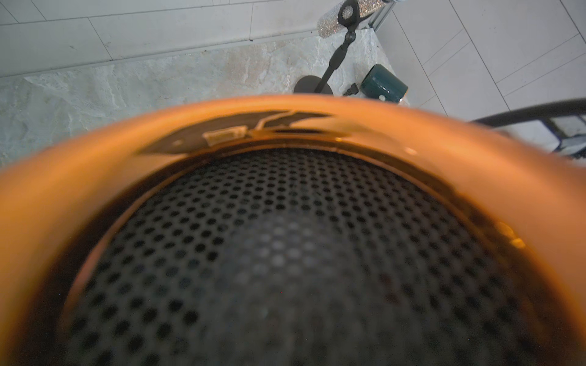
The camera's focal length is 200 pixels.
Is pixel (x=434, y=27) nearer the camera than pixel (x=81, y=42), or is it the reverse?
pixel (x=81, y=42)
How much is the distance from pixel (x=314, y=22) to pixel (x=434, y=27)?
Approximately 343mm.
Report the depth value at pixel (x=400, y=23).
Depth: 661mm.
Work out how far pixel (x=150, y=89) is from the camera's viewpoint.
436mm or so.
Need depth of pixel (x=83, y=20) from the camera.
I'd estimate 391mm.
